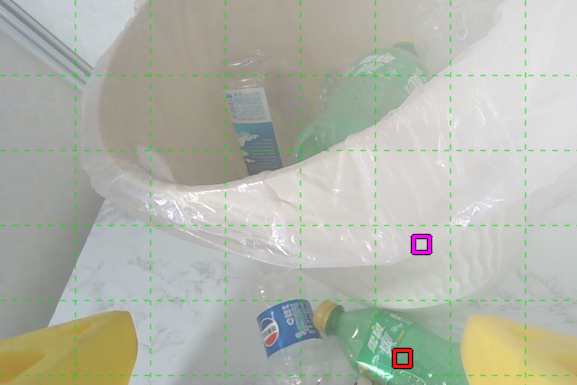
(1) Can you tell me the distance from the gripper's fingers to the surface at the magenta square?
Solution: I'd put it at 7.3cm.
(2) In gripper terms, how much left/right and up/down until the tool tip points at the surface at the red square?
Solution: That's 8.2cm to the right and 17.7cm down.
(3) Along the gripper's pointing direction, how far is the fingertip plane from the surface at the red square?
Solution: Around 14.7cm forward.
